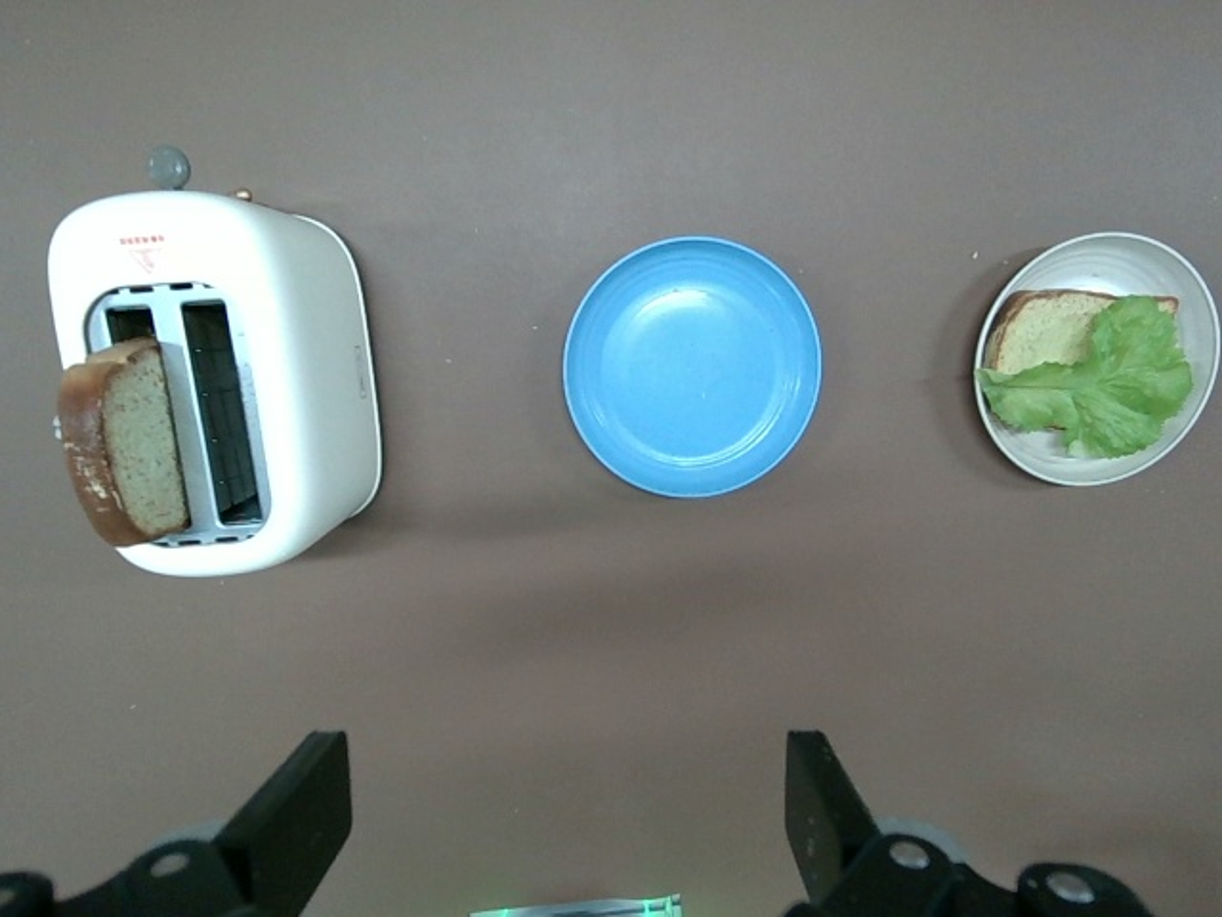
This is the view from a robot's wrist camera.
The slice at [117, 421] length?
9.9 centimetres
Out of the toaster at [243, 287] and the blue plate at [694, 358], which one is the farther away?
The blue plate
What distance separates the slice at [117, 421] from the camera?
37.3 centimetres
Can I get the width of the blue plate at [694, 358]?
19.8 centimetres
